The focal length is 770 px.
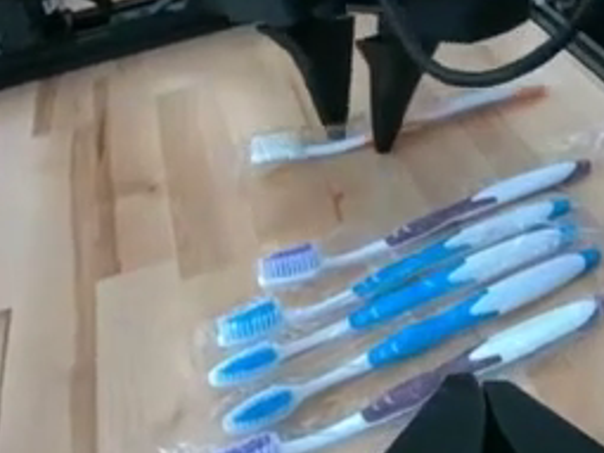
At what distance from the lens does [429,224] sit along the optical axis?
40.3 cm

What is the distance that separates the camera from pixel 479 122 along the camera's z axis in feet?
1.585

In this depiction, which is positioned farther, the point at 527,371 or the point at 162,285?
the point at 162,285

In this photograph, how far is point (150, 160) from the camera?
0.515 meters

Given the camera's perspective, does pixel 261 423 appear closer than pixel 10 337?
Yes

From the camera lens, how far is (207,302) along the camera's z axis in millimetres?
393

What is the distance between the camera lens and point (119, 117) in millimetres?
568

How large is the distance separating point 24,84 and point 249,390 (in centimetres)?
40.0

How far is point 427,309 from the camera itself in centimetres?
35.9

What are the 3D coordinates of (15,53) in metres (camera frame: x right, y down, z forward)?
(-0.213, -0.129, 0.621)

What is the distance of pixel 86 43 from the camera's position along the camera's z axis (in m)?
0.634

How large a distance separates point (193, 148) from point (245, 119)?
1.71 inches

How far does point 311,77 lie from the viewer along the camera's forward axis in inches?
16.14

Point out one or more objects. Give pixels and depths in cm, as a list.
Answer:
- single orange-handled toothbrush (455, 105): 50.5 cm

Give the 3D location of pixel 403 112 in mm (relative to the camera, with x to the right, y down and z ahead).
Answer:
(59, -65, 441)

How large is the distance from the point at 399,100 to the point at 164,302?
169 mm

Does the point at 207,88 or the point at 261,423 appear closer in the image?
the point at 261,423

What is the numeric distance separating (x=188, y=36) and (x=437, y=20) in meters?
0.318
